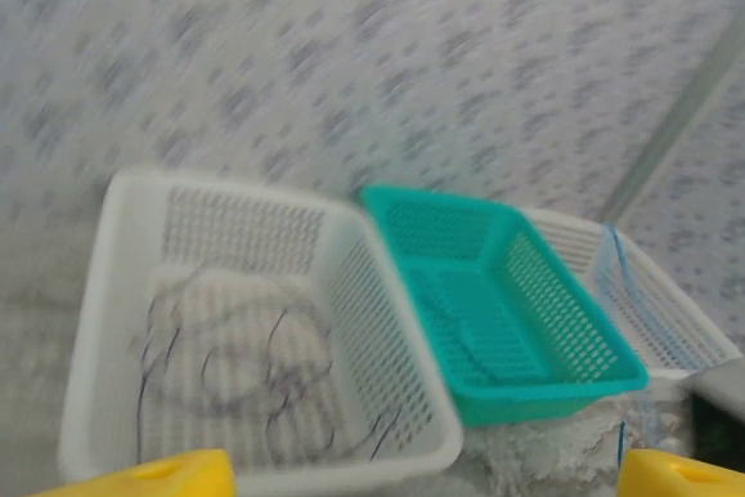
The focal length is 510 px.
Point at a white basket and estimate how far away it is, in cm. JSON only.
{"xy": [281, 245], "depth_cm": 58.2}
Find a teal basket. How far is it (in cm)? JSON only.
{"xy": [528, 350], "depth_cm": 67.9}
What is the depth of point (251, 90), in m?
0.55
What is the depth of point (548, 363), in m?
0.66
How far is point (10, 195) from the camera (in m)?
0.52
